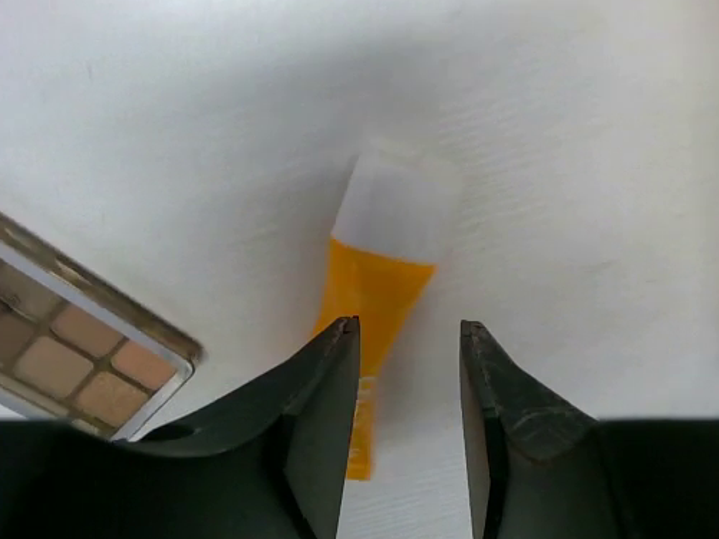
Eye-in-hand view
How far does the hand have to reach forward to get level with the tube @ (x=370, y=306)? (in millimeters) 26
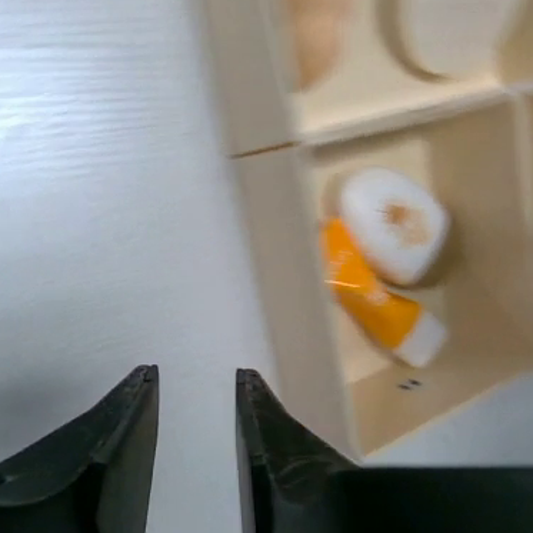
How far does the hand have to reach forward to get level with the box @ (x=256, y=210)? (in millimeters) 159
